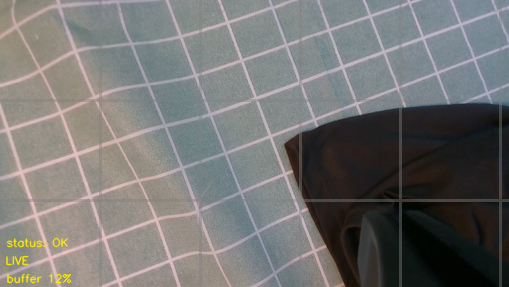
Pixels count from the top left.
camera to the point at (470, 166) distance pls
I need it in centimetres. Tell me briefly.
Approximately 32.9 centimetres.

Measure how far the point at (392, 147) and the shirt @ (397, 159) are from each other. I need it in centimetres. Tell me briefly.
Estimated: 1.3 centimetres.

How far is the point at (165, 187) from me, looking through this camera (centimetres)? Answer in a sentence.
It's roughly 31.0 centimetres from the lens.

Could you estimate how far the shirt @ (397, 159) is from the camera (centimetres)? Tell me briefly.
About 35.0 centimetres from the camera.

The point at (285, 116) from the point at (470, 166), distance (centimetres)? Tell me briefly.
Just about 17.5 centimetres.

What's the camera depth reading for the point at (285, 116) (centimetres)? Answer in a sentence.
It's about 34.9 centimetres away.

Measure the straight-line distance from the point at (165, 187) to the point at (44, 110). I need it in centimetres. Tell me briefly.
About 13.0 centimetres, straight-line.

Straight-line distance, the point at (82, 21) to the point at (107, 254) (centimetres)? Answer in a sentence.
My estimate is 20.2 centimetres.

